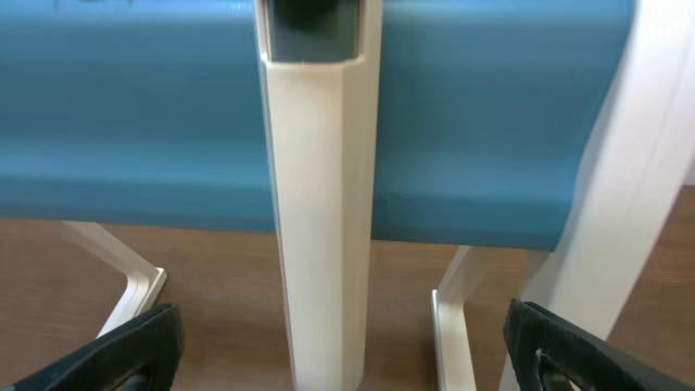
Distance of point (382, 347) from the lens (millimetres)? 310 millimeters
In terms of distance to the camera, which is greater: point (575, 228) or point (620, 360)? point (575, 228)
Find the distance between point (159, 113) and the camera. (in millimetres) 112 millimeters
